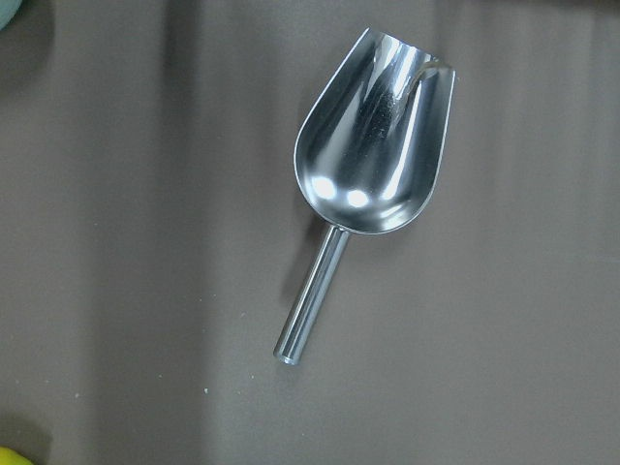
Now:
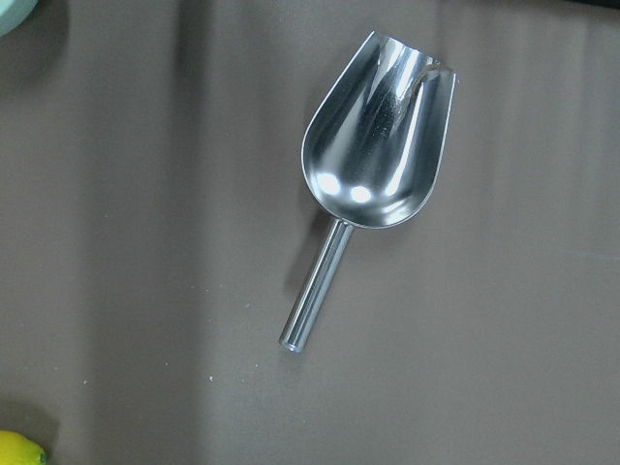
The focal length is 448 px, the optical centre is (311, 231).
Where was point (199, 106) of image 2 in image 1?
[189, 109]
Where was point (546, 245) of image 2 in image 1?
[554, 248]
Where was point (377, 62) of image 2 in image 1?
[373, 60]
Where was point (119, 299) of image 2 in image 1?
[110, 310]
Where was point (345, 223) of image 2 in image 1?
[341, 229]
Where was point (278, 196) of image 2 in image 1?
[272, 201]
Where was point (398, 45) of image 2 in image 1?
[395, 42]
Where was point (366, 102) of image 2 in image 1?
[362, 101]
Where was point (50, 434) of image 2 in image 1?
[42, 449]
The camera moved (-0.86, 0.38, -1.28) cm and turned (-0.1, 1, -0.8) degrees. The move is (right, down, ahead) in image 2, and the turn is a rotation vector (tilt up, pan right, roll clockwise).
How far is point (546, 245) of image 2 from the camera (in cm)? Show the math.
In image 1: (554, 248)
Lens distortion: small
Without the rotation = (554, 248) rotated by (0.1, -1, 0.8) degrees = (544, 250)
Parallax in y = 250 − 245 = 5 px, too small to triangulate
Estimated depth ≈ 36.1 cm
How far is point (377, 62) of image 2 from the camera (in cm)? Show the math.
In image 1: (373, 60)
Lens distortion: small
Without the rotation = (373, 60) rotated by (0.1, -1, 0.8) degrees = (367, 60)
Parallax in x = 367 − 377 = -10 px
Pixels from centre = 367 − 311 = 56 px
Depth = (focal length × move right − pixels from centre × move ahead) ÷ parallax = (448 × (-0.86) − 56 × (-1.28)) ÷ (-10) = (-385.28 − (-71.68)) ÷ (-10) = -313.6 ÷ (-10) = 31.4 cm
